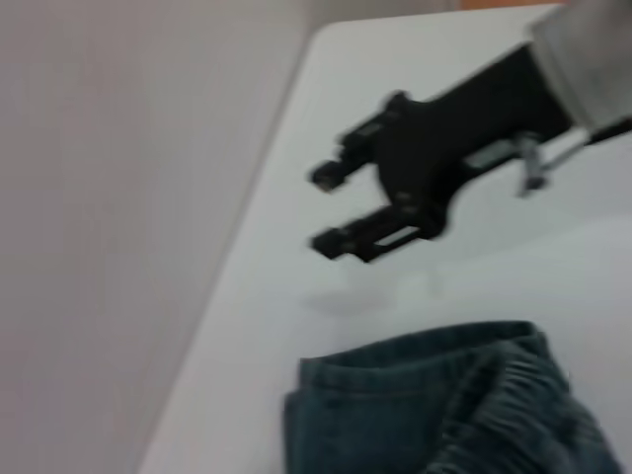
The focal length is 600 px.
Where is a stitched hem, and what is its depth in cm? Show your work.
Pixel: (415, 347)
Edge pixels: (305, 386), (541, 334)
Span in pixels = √((541 − 305)² + (386 − 334)²) = 242 px
Physical span ≈ 15.7 cm
Distance from the camera = focal length × physical span / span in pixels = 600 × 15.7 / 242 = 38.9 cm
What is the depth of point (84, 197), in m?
0.355
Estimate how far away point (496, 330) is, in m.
0.396
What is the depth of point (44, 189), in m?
0.328
